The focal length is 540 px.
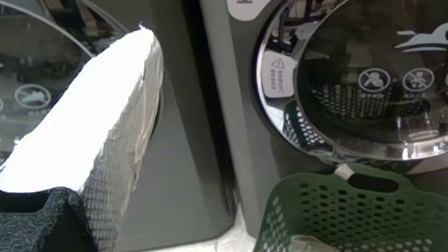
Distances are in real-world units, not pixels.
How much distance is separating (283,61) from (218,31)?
0.368ft

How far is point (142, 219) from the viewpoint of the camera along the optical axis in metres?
1.265

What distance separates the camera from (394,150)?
3.296 ft

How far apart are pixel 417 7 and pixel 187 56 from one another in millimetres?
382

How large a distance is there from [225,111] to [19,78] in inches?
13.25

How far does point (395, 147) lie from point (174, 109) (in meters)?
0.410

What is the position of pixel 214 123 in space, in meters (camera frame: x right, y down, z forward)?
(-0.016, -0.008, 1.098)

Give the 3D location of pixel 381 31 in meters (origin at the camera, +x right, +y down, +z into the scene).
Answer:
(0.241, -0.144, 0.806)

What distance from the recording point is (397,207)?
1.092 meters

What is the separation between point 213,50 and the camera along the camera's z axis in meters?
0.888

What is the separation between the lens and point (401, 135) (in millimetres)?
986

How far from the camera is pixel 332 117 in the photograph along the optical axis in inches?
37.77

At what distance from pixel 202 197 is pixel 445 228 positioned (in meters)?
0.513

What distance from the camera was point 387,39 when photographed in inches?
32.22

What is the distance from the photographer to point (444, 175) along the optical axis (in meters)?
1.053

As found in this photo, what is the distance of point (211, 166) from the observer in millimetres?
1164

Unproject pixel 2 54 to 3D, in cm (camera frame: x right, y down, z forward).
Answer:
(-33.4, -11.3, 90.0)
